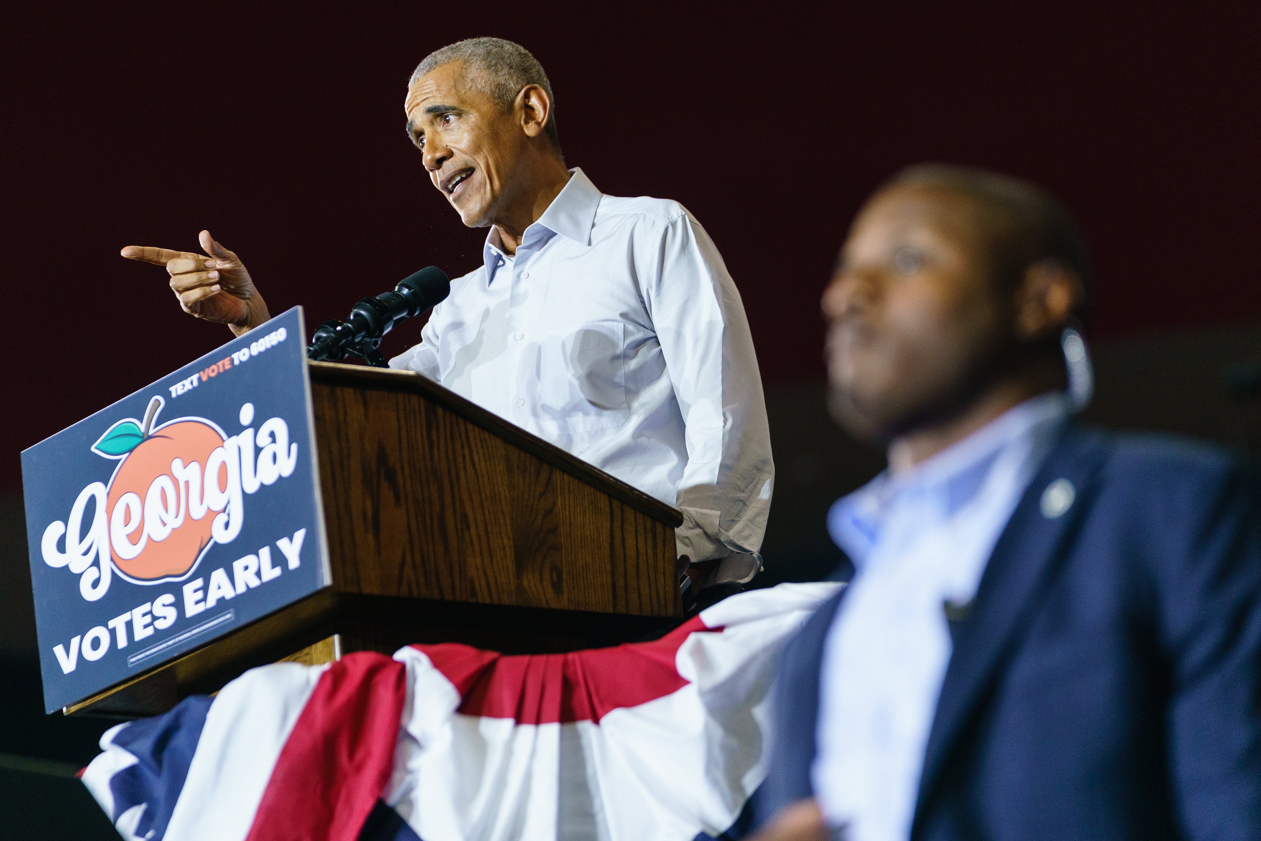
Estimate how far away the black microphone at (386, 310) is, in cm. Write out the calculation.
Edges: (310, 359), (446, 275)
True size parallel to the image plane ≈ 20.5 cm
Size in the image = √((446 − 310)² + (359 − 275)²) = 160 px
Focal length ≈ 7820 px
Depth = focal length × true size / size in the image = 7820 × 20.5 / 160 = 1001.9 cm
